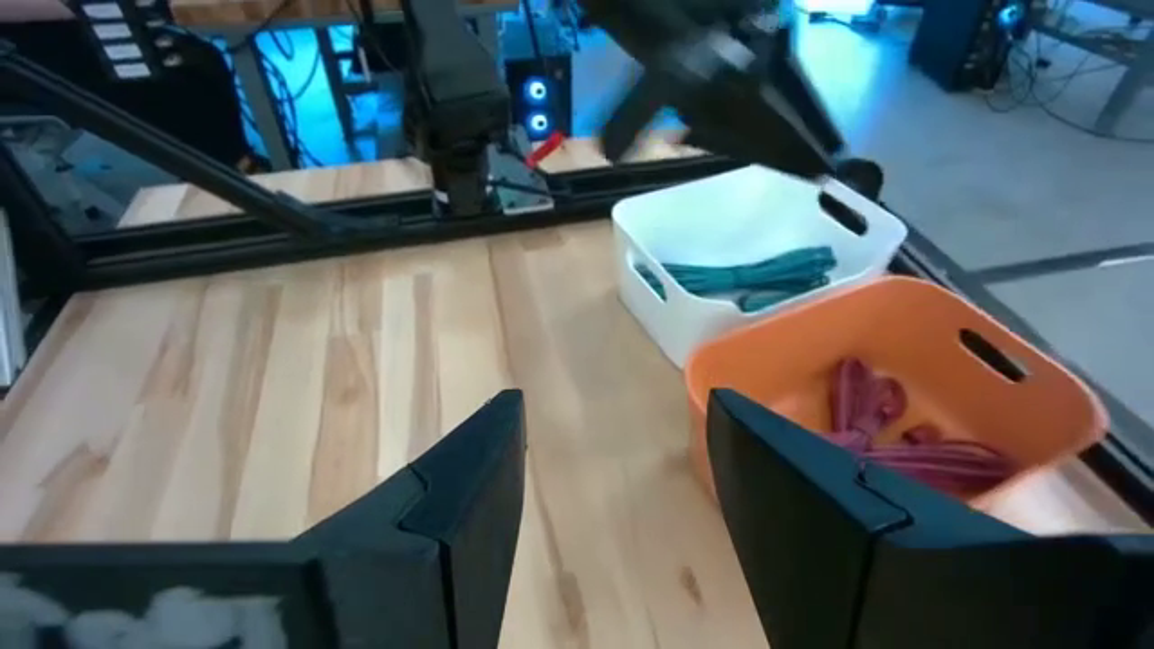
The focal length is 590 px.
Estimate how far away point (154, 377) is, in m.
0.441
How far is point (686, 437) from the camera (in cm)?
39.6
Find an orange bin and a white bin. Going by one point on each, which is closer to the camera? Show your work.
Orange bin: pixel (1003, 399), depth ≈ 36.0 cm
White bin: pixel (727, 219), depth ≈ 52.7 cm
Comparison: 36.0 < 52.7
Closer: orange bin
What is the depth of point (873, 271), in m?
0.431
